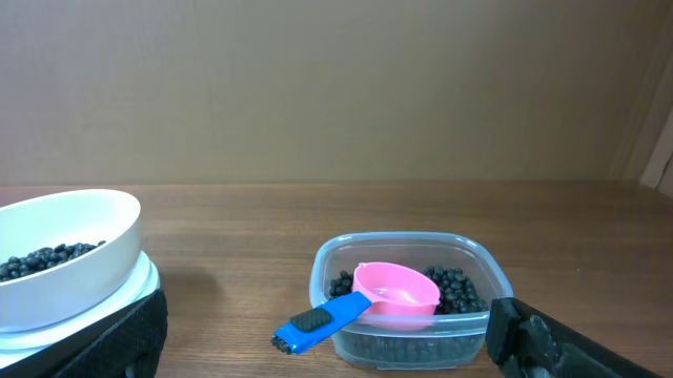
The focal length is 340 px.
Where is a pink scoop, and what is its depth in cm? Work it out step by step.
Position in the image: (401, 292)
Opposite edges: (352, 288), (437, 288)
Size in the image = 437 - 352 = 85 px
True size: about 7.7 cm
Distance from the camera = focal length * true size / size in the image = 340 * 7.7 / 85 = 30.8 cm
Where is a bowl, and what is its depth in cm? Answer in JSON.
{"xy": [89, 215], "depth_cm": 39.1}
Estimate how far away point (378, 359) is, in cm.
26.7
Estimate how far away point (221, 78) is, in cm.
56.9
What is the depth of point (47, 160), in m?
0.646
